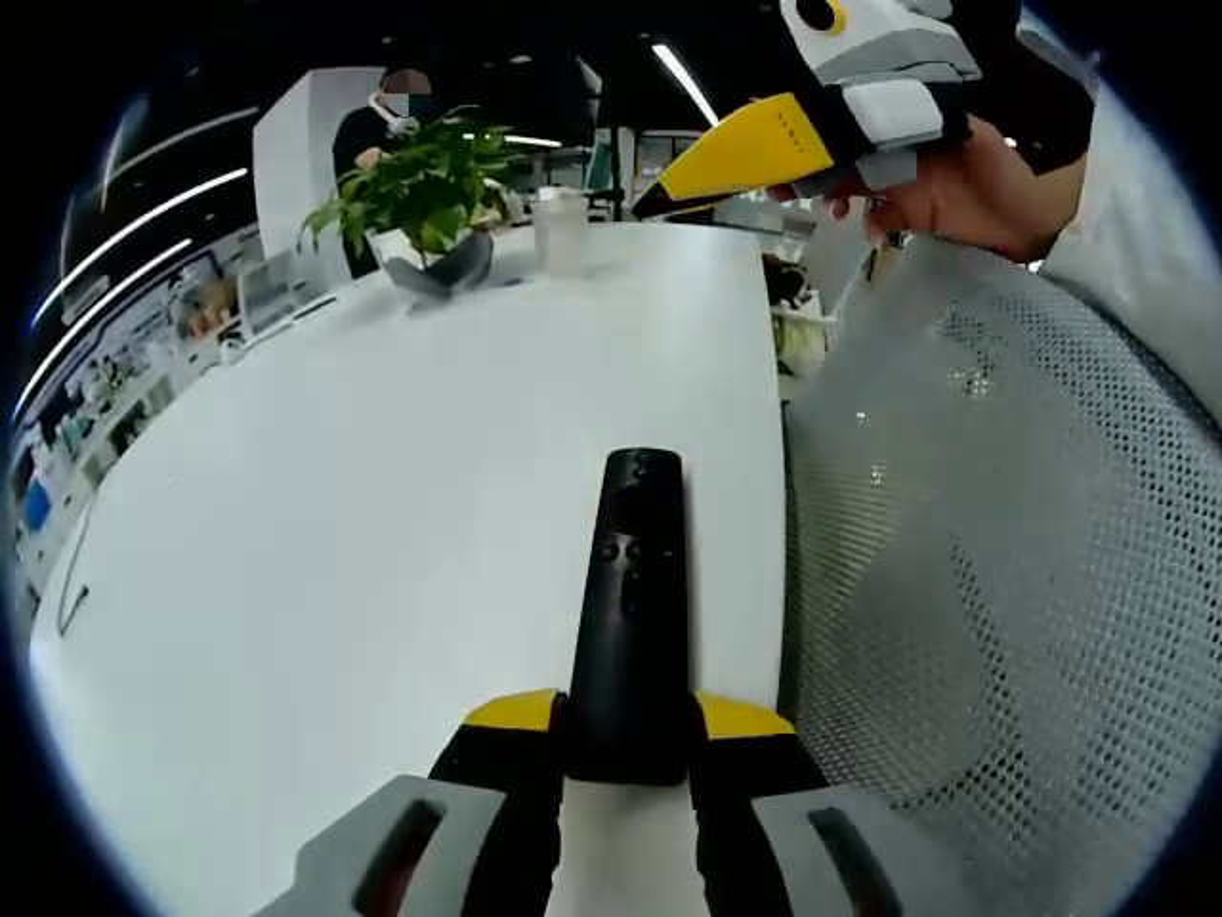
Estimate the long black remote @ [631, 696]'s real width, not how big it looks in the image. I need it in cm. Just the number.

3.5

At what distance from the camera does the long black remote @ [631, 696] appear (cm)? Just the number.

10.4

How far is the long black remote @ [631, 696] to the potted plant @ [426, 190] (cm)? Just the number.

66.8

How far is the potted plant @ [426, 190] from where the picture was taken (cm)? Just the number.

41.6

